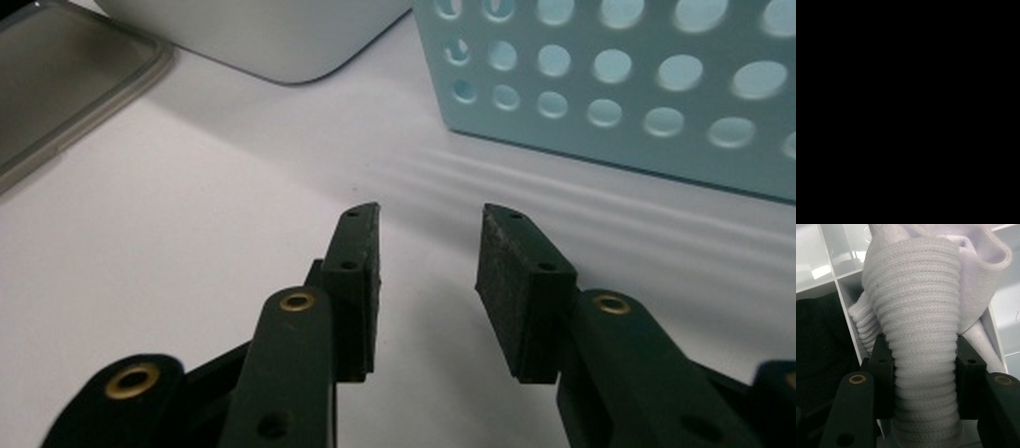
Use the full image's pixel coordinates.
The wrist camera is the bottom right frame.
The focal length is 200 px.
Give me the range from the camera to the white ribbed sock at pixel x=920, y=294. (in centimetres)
6.5 cm
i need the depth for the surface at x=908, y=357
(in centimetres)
6.8 cm
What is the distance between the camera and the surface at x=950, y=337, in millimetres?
70 mm
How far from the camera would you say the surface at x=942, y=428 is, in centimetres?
7.0 cm
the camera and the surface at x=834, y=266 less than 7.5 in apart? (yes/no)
yes
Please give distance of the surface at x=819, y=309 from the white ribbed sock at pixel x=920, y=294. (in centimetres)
5.9 cm
